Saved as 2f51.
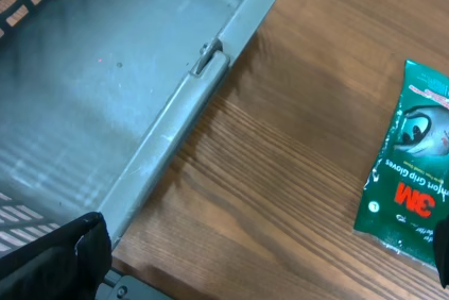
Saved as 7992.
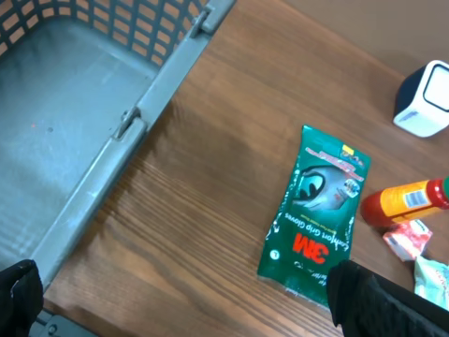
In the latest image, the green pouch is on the right.
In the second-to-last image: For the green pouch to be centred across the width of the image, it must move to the left.
